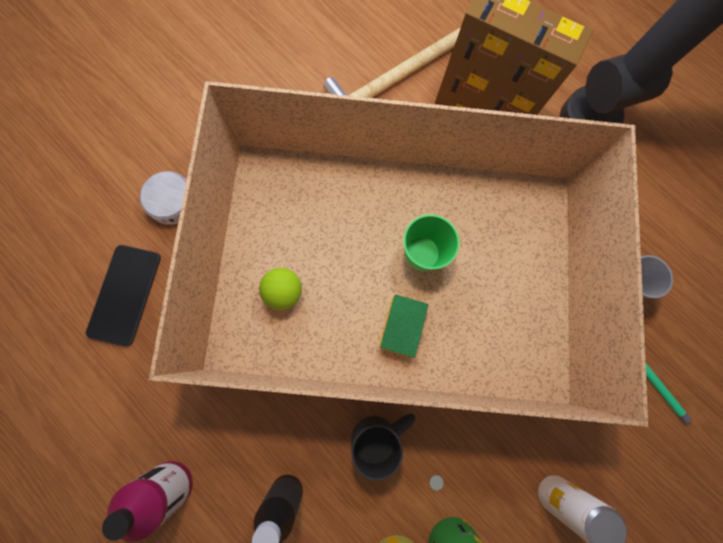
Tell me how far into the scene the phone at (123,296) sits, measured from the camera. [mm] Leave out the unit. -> 651
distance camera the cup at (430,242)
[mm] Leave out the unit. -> 686
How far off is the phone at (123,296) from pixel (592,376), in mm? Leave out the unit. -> 742
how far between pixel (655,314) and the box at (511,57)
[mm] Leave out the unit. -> 488
